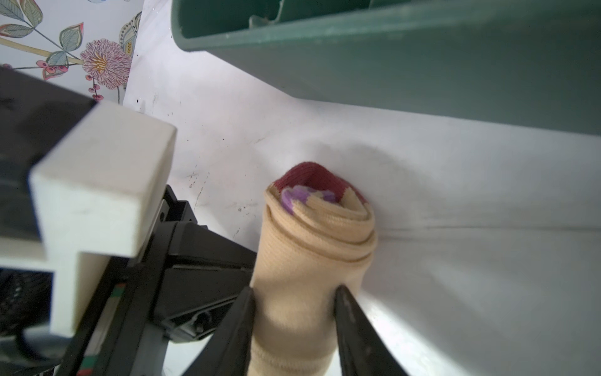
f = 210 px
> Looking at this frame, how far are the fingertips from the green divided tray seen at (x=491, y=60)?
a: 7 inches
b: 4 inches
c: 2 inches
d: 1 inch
b
